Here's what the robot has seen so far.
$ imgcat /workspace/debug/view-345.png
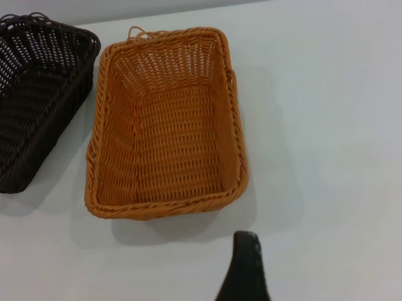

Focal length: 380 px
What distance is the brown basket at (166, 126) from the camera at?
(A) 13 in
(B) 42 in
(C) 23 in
C
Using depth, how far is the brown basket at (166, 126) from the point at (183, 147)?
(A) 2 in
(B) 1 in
A
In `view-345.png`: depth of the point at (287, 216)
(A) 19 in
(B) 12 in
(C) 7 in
A
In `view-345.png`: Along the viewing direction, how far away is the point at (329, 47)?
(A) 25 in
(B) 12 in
A
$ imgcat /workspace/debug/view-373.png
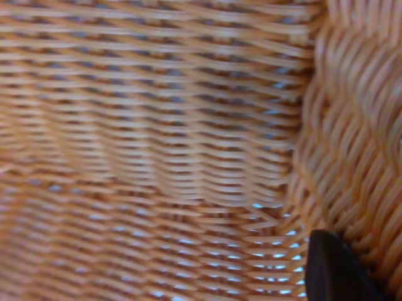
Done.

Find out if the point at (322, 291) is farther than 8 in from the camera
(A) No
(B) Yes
A
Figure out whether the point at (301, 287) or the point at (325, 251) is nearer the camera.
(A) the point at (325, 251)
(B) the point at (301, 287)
A
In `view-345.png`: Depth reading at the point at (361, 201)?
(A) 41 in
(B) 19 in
B
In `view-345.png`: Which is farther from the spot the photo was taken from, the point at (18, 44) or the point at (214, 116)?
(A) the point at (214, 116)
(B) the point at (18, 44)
B
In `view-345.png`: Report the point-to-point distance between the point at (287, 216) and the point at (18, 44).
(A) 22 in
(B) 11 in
A
